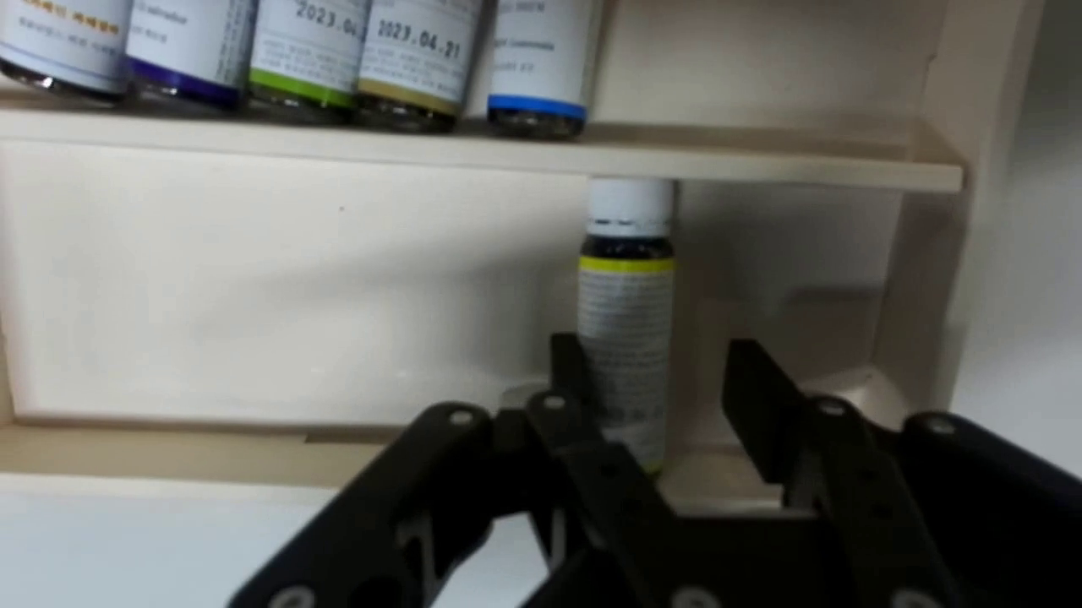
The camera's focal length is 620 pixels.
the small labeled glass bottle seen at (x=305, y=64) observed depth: 13.7 cm.
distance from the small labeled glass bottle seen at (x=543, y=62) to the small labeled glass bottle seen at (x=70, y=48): 10.4 cm.
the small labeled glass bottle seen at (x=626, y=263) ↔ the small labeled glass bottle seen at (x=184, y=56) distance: 10.9 cm.
